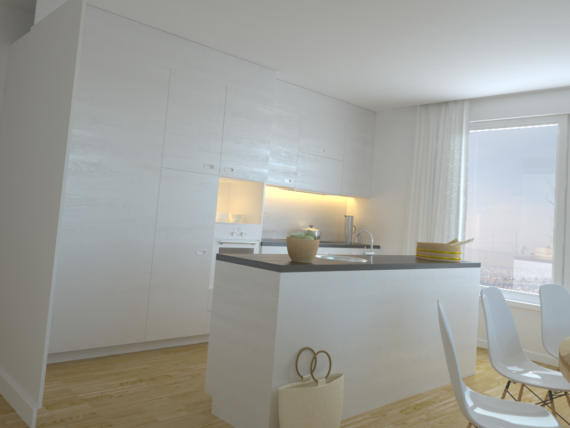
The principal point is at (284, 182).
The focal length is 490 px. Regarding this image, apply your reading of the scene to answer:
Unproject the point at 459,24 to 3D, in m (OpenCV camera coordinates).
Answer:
(1.27, -1.15, 3.58)

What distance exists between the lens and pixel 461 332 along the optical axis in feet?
13.4

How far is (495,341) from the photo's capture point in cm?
277

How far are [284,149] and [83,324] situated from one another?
269cm

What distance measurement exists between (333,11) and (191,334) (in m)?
2.95

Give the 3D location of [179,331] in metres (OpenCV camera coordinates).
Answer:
(-0.92, 1.30, 4.30)

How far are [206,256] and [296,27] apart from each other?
2.15 m

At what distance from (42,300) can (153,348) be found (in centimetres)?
169

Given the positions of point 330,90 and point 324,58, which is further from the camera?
point 330,90

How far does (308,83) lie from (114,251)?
2.78 meters

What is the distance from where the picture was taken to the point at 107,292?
3857 mm

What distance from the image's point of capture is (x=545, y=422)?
2002 millimetres

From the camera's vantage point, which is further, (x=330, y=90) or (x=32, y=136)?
(x=330, y=90)

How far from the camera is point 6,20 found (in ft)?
12.8

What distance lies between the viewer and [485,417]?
6.72 feet

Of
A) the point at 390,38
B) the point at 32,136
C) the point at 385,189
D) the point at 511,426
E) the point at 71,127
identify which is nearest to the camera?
the point at 511,426

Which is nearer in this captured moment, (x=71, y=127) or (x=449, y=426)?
(x=71, y=127)

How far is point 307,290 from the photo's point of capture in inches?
111

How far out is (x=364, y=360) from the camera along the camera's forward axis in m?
3.18

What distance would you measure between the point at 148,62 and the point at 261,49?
1.01 metres

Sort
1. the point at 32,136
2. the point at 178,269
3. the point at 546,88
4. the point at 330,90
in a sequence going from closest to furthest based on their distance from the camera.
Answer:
the point at 32,136 → the point at 178,269 → the point at 546,88 → the point at 330,90

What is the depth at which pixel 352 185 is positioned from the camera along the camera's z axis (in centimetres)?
625

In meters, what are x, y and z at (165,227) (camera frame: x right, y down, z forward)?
(-1.02, 0.38, 4.20)
